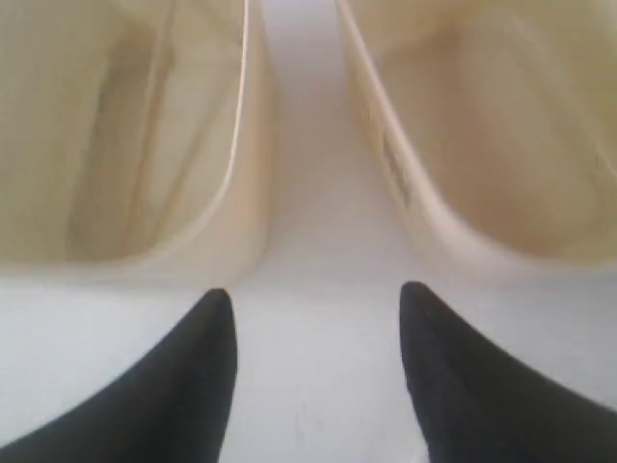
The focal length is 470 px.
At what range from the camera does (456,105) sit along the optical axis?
1.311 feet

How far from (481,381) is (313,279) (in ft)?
0.902

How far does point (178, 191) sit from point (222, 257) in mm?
69

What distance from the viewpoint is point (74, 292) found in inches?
14.27

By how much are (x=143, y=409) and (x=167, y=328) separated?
0.961ft

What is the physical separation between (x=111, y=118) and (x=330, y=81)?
19.3cm

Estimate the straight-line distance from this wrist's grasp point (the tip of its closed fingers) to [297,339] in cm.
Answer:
22.7

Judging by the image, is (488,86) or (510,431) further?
(488,86)

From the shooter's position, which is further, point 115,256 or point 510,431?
point 115,256

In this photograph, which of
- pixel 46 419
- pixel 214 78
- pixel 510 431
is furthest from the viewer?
pixel 214 78

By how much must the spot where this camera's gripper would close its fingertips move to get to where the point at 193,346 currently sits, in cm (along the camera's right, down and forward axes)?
(-2.2, -0.5, -2.8)

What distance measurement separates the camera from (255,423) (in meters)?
0.321

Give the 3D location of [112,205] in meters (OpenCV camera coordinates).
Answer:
(-0.157, -0.003, 0.383)

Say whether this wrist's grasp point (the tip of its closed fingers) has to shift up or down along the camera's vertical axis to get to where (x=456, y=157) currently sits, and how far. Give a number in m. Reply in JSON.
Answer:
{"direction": "up", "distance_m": 0.074}

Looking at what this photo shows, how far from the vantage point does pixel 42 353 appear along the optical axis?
0.346 metres

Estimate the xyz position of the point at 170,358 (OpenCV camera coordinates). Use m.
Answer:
(-0.025, 0.027, 0.088)

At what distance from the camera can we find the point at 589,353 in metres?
0.322

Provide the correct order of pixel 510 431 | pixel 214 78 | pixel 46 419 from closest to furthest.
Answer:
1. pixel 510 431
2. pixel 46 419
3. pixel 214 78

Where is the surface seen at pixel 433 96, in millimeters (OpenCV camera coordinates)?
(107, -96, 404)

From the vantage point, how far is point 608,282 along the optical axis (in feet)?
1.112

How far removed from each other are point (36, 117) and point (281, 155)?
18.4 cm

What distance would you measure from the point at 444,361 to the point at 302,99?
35.4 centimetres

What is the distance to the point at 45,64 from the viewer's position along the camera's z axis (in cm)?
35.7

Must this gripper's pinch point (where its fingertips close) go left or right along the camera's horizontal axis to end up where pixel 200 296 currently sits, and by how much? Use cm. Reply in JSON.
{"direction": "left", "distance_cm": 7.9}

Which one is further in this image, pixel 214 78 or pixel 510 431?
pixel 214 78

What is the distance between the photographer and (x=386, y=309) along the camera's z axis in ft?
1.125

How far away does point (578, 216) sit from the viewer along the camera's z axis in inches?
14.07
